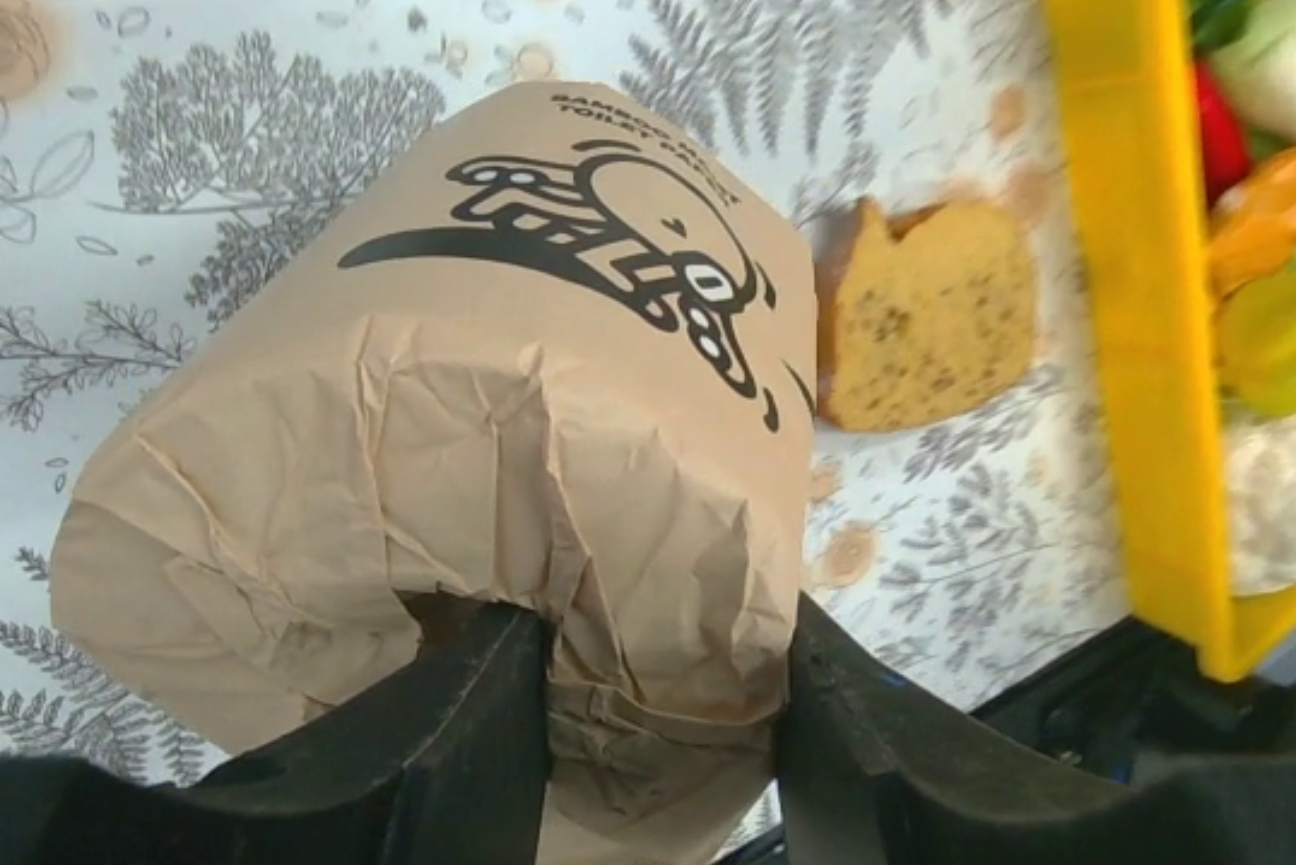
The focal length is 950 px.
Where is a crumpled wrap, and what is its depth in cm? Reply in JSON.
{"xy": [521, 427], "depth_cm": 10.9}
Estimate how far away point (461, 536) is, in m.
0.11
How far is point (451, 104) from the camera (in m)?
0.28
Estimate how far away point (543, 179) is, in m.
0.15
